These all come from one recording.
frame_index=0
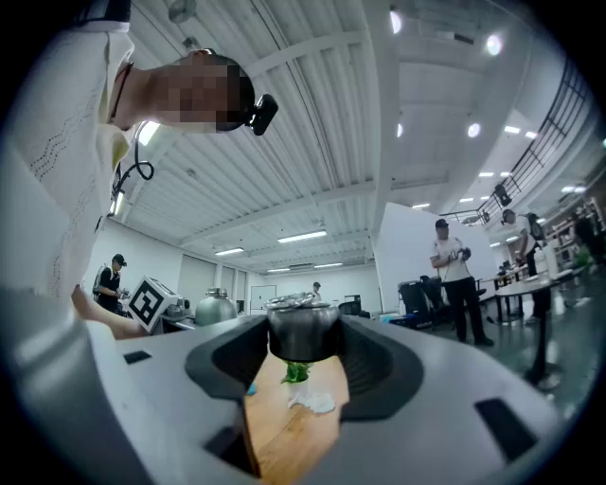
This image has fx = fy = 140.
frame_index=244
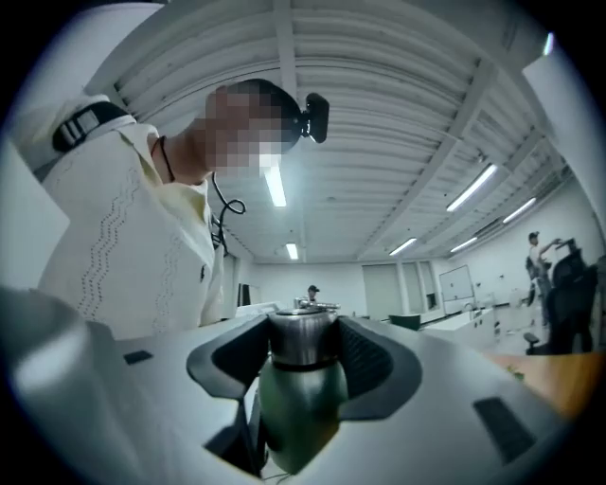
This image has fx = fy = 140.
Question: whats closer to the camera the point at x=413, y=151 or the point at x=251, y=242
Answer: The point at x=413, y=151

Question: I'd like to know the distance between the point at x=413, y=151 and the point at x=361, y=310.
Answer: 14.6ft

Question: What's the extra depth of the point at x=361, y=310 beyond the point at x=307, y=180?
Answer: 7.3ft

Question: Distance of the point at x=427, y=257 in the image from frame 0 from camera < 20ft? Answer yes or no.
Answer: Yes

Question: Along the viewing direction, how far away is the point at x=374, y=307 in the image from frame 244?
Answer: 13.8ft

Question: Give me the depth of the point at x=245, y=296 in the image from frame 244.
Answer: 13.2ft

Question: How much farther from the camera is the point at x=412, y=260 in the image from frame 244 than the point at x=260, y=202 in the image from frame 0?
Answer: 6.4ft

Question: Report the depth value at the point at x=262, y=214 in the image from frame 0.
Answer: 8.9ft

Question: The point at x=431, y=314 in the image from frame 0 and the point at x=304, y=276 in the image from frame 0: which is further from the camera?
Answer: The point at x=304, y=276 in the image from frame 0

